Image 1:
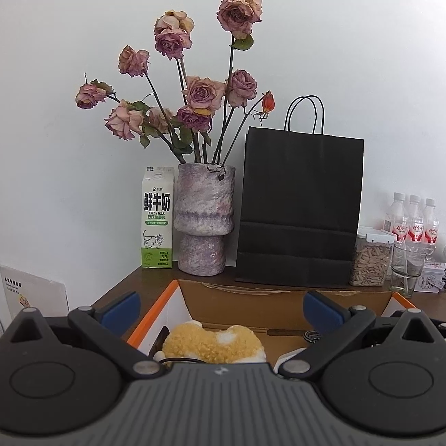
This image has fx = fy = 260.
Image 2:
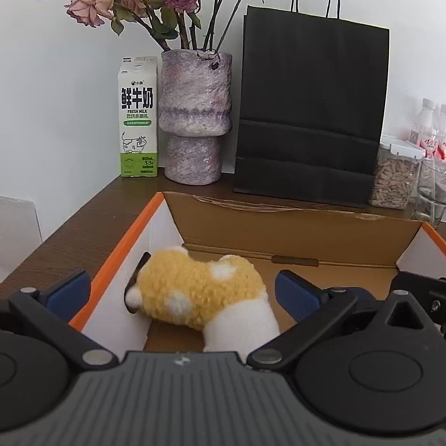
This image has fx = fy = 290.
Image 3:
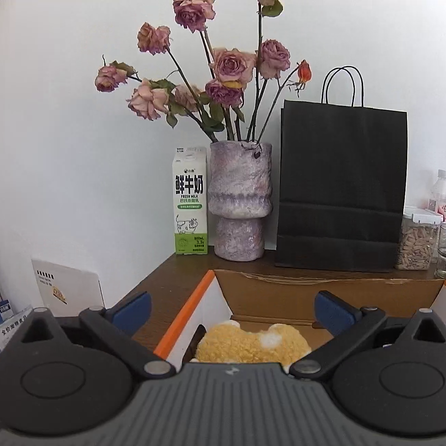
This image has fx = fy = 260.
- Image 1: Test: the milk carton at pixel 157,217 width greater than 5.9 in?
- no
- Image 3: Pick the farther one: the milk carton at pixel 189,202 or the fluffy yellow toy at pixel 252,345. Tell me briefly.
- The more distant is the milk carton.
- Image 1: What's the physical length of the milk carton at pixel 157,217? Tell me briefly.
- Estimated 9.3 in.
